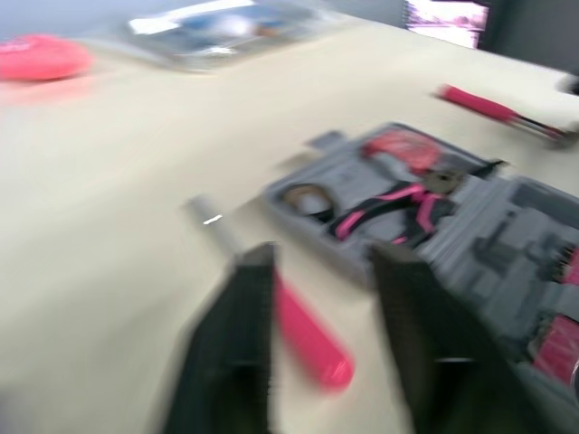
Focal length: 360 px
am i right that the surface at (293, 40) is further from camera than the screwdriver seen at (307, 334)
Yes.
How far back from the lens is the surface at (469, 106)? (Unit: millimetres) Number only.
450
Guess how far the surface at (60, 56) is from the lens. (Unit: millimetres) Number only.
420
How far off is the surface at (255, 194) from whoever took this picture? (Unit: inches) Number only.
10.7
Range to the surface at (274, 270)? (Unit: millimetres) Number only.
82
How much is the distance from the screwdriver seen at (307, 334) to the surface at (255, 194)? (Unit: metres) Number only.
0.125
